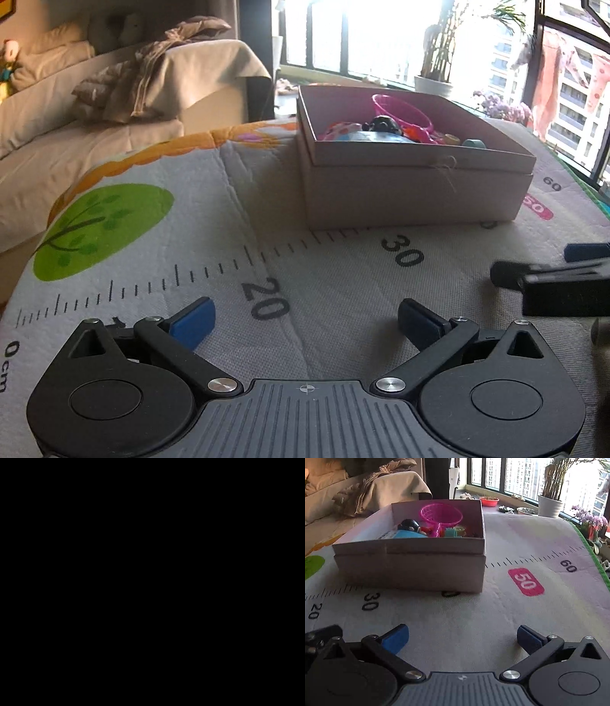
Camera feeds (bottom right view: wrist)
Between point 492,477 and the mat at 527,614, the one that lies farther from the camera is point 492,477.
From the viewpoint of this photo, point 538,559 is 0.25 m away.
The actual distance between point 403,460 and the mat at 527,614 is close to 1.14 m.
The Euclidean distance from point 538,559 to point 581,614 measures 0.12 m.
